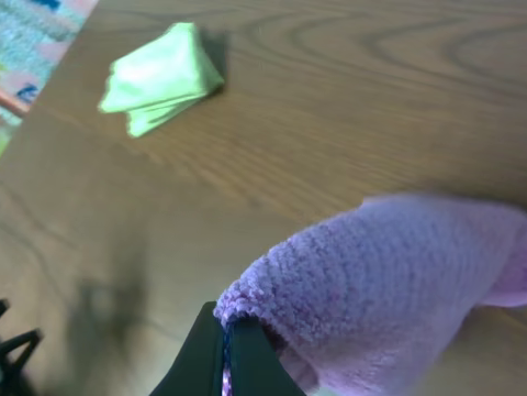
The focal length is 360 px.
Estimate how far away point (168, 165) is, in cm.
53.6
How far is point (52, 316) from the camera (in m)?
0.546
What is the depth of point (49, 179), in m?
0.691
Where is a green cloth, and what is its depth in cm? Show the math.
Pixel: (165, 75)
Edge pixels: (106, 112), (203, 52)
Apparent size = √((203 − 106)² + (112 − 52)²) = 114 px
Actual size ≈ 17.3 cm
Distance from the camera = focal length × actual size ÷ apparent size = 360 × 17.3 ÷ 114 = 54.6 cm
